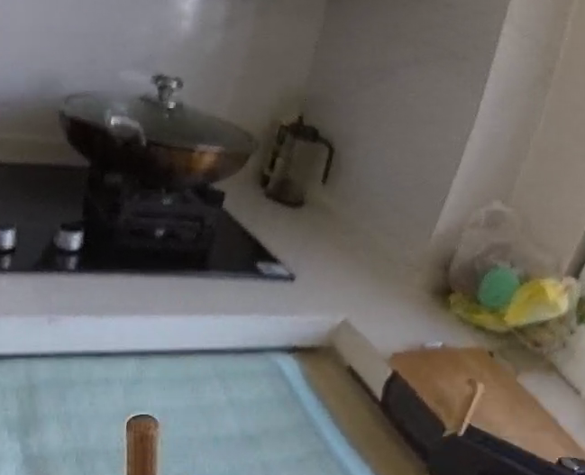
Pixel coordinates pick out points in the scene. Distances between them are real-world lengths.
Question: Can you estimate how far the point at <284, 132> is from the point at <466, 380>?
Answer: 0.681 meters.

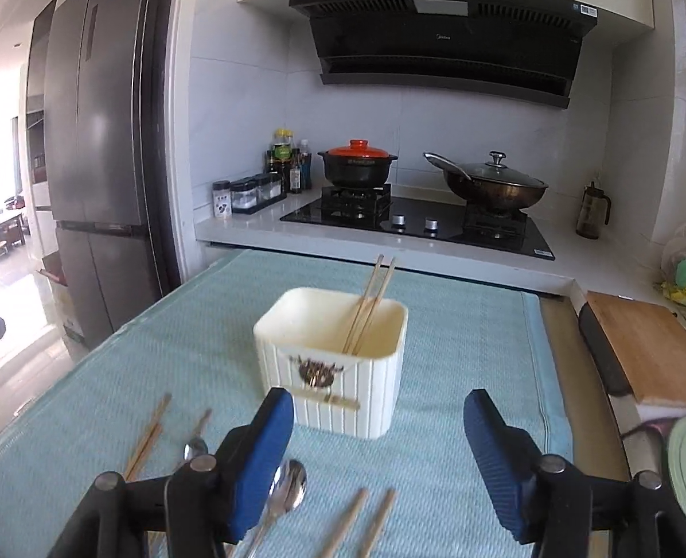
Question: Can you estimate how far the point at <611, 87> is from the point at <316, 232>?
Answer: 1.156 meters.

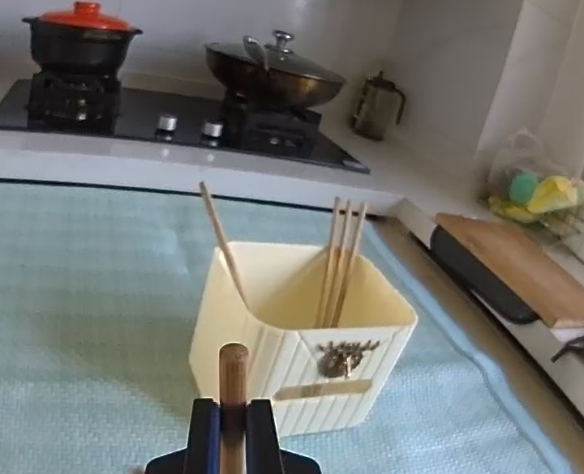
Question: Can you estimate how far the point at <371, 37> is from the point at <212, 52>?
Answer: 0.589 meters.

